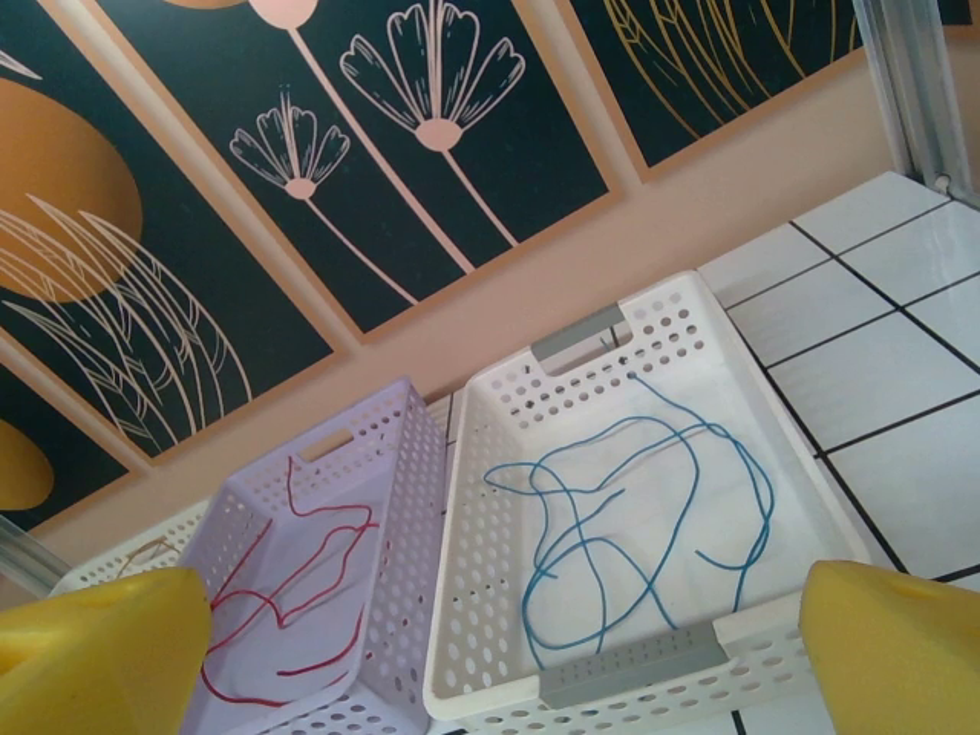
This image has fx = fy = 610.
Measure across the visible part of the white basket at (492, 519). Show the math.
Actual span ≈ 20.8 cm
Edge pixels: (432, 635), (805, 449)
Span in the image = √((805 − 432)² + (635 − 449)²) = 417 px
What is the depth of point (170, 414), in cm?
74.5
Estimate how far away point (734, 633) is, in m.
0.234
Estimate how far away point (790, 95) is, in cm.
55.5
